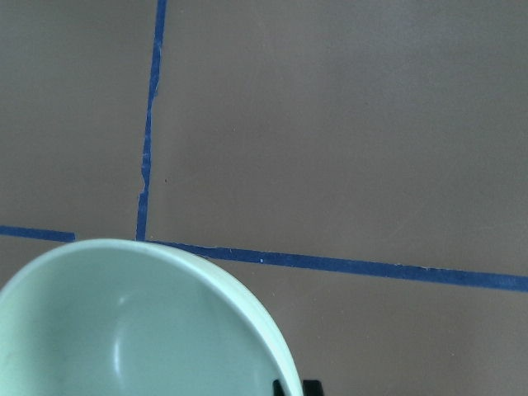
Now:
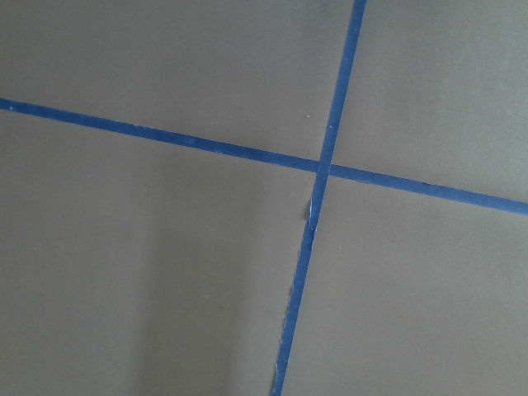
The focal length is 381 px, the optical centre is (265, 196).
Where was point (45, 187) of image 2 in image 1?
[315, 355]
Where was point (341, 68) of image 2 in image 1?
out of view
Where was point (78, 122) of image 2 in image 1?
[347, 270]
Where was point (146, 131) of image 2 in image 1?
[441, 274]
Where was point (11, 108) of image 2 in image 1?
[261, 260]
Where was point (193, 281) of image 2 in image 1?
out of view
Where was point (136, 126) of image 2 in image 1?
[426, 269]
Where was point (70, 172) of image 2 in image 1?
[344, 334]
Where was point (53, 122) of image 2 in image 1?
[314, 273]
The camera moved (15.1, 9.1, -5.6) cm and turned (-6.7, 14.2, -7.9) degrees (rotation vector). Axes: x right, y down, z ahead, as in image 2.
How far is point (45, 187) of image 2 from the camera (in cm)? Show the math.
Same point in image 1: (315, 355)
Lens distortion: small
With the camera's turn undone = (315, 355) rotated by (6.7, -14.2, 7.9) degrees = (202, 304)
Parallax in x = 202 - 45 = 157 px
Pixels from centre = 202 - 265 = -63 px
Depth = (focal length * move right - pixels from centre * move ahead) / parallax = (381 * 15.1 - (-63) * (-5.6)) / 157 = (5753.1 - 352.8) / 157 = 5400.3 / 157 = 34.4 cm
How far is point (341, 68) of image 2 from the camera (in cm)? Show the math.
Same point in image 1: out of view, so can't triangulate
Depth ~ 32.8 cm
